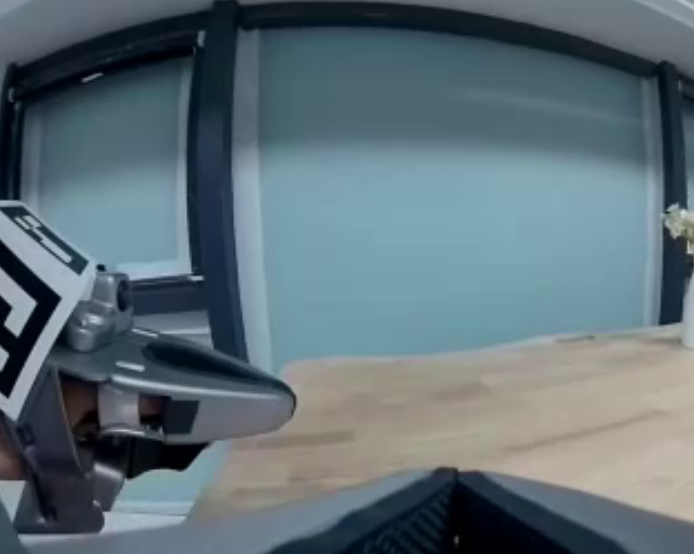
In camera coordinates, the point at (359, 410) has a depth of 501 mm.
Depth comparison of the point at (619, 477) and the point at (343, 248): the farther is the point at (343, 248).
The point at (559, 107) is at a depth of 1027 mm.
